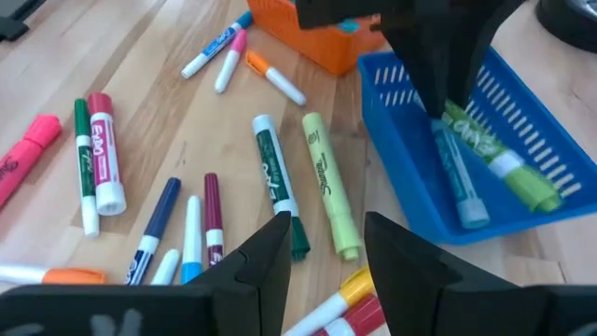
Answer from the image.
For this image, determine the depth of the dark green marker at x=276, y=187.
A) 0.218 m B) 0.134 m C) 0.352 m D) 0.083 m
A
How far off is pixel x=26, y=140 from whoever took this picture?
A) 0.815 m B) 0.440 m C) 0.237 m
C
Need depth of pixel x=108, y=254 from the camera.
A) 0.119 m B) 0.358 m C) 0.206 m D) 0.069 m
C
Measure the straight-line distance from the dark green marker at x=276, y=187 to the yellow-green marker at x=328, y=182.
A) 0.110 m B) 0.065 m C) 0.022 m D) 0.038 m
D
Compared with pixel x=389, y=242, is the yellow-green marker at x=328, y=182 closer to the camera?
A) No B) Yes
A
